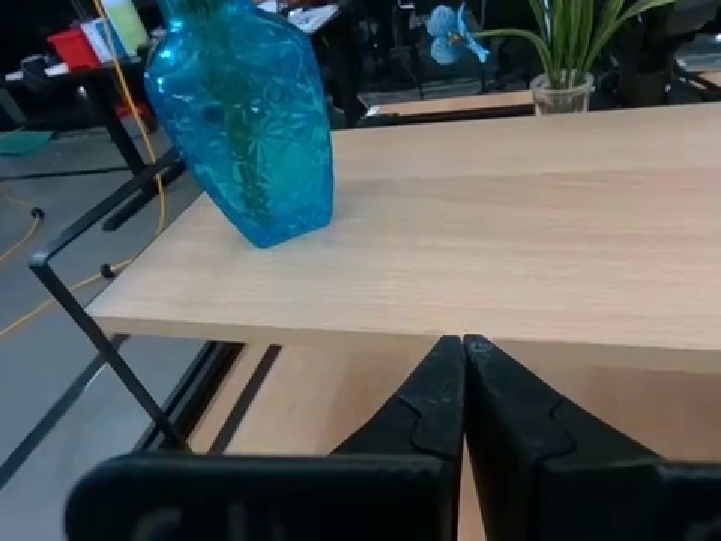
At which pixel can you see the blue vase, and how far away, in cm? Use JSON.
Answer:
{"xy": [245, 128], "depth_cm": 21.1}

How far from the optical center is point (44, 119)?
4.019 metres

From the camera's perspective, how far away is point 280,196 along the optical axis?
0.237 metres

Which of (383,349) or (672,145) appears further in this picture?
(672,145)

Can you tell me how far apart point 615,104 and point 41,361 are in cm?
207.5

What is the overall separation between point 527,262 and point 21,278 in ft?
9.230

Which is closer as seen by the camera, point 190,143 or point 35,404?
point 190,143

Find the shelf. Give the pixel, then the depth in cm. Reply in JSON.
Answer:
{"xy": [592, 226], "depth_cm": 20.7}

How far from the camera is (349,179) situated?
0.962 ft

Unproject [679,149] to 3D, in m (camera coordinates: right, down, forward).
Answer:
(0.167, -0.063, 0.240)

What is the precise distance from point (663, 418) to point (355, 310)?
218 mm

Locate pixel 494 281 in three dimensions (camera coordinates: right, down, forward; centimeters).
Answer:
(5.5, 0.5, 19.4)

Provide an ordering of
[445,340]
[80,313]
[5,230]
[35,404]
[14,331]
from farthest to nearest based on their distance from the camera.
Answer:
[5,230]
[14,331]
[35,404]
[80,313]
[445,340]

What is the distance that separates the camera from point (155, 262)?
26.7 centimetres

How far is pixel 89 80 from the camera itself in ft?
7.232

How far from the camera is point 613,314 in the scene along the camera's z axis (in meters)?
0.166

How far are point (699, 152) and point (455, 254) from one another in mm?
143

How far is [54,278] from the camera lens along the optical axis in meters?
0.234

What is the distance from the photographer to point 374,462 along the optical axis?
0.115 feet
